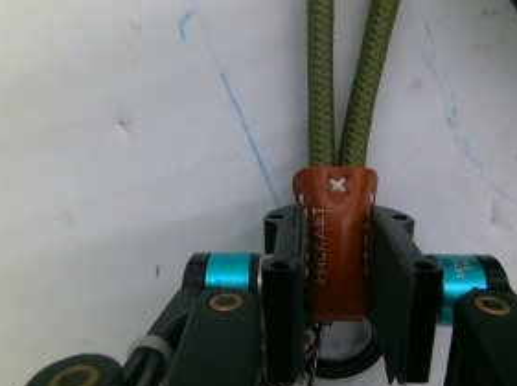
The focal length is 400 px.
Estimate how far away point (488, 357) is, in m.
0.06
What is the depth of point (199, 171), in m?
0.12
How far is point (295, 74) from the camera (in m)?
0.11
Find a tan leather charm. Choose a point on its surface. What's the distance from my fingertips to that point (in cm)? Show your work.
Where the fingertips would meet: at (330, 247), depth: about 11.4 cm
Tan leather charm: at (335, 190), depth: about 8.5 cm
Ahead = object depth - fingertip depth = 8.5 - 11.4 = -2.9 cm
Right of the fingertips: about -0.1 cm
Down from the fingertips: about -1.4 cm
Total distance = sqrt(ahead^2 + right^2 + down^2) = sqrt((-2.9)^2 + (-0.1)^2 + (-1.4)^2) = 3.2 cm
